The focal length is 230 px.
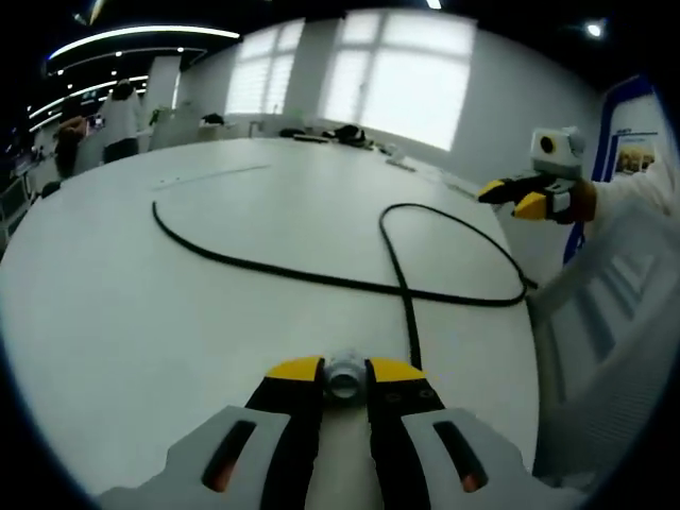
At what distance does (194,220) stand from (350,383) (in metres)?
0.244

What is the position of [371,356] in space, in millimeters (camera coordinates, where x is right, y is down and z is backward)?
(18, 62, -132)

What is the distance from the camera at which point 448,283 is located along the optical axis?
0.224 m

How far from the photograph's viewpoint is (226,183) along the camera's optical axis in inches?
13.77

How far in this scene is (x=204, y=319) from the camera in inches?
4.90

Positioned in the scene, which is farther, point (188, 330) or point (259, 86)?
point (259, 86)

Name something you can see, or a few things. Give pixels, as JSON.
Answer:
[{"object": "cable gland", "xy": [343, 375]}]

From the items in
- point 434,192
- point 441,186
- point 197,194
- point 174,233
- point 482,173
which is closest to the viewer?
point 174,233

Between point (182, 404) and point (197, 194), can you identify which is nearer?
point (182, 404)

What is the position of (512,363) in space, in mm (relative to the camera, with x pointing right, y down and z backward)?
(145, 91, -136)

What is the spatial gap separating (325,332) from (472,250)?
0.948 ft

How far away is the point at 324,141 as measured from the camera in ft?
4.137

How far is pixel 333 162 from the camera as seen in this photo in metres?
0.705

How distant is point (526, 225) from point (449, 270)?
2.347 meters

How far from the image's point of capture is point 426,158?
2.087 meters

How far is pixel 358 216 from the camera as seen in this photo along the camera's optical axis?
0.325 metres

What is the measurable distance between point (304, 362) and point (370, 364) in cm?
3.1

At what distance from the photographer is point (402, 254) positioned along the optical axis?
0.255m
